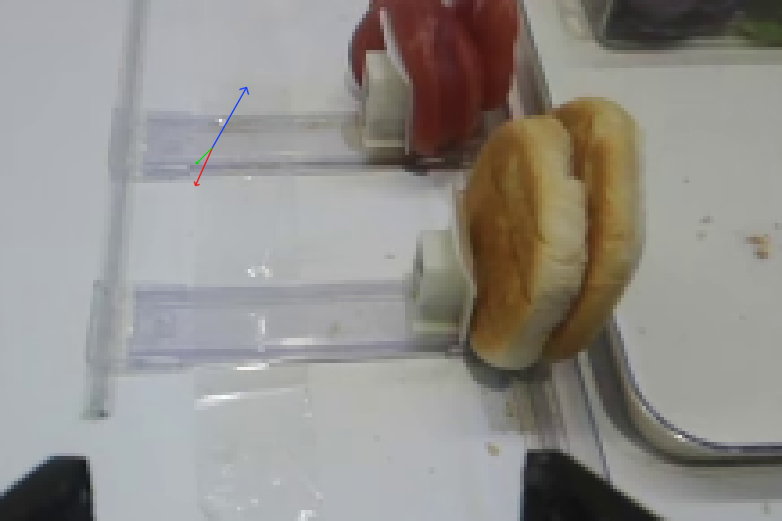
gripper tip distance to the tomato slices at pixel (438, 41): 0.261 m
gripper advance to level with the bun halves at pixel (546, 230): 0.139 m
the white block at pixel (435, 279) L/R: right
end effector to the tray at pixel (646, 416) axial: 0.153 m
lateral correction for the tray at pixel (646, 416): right
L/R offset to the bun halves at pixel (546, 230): right: 0.076 m
